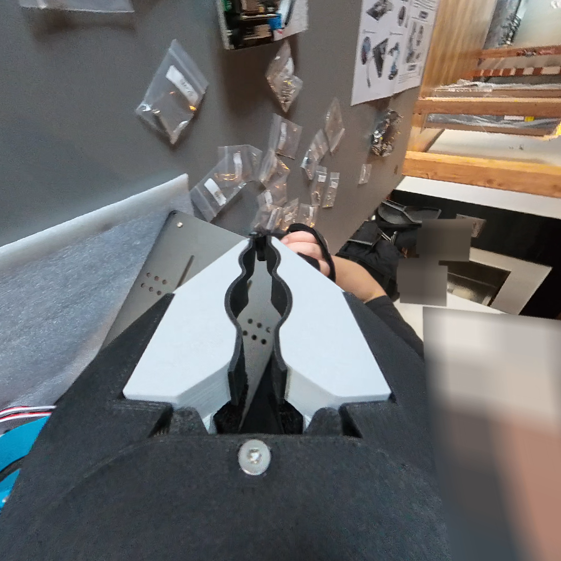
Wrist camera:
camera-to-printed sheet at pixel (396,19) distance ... 0.456 meters
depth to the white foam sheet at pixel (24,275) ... 0.163 meters
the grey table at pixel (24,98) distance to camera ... 0.136 meters
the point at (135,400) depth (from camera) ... 0.063 meters
